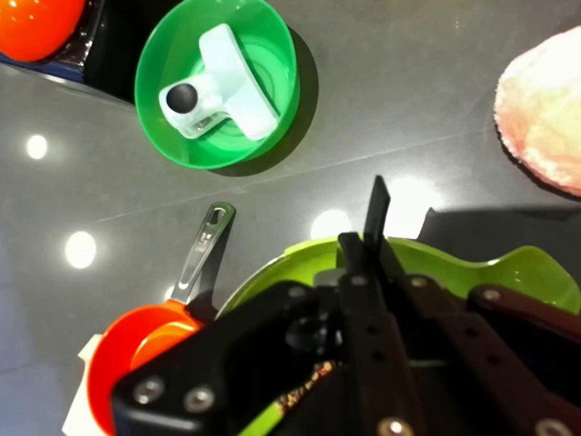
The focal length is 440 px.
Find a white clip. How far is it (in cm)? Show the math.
Location: (236, 91)
Edge pixels: (168, 121), (253, 75)
Size in the image = sqrt((253 - 168)^2 + (121 - 75)^2) = 97 px
Actual size: about 6.8 cm
Depth = focal length * actual size / size in the image = 440 * 6.8 / 97 = 30.8 cm
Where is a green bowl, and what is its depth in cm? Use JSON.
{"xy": [156, 115], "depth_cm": 32.8}
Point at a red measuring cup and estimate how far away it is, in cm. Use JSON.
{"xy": [118, 347], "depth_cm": 33.0}
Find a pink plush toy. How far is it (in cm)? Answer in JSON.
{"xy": [569, 103], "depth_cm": 20.3}
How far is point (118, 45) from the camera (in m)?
0.316
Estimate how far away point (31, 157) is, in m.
0.422
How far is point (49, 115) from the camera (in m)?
0.414
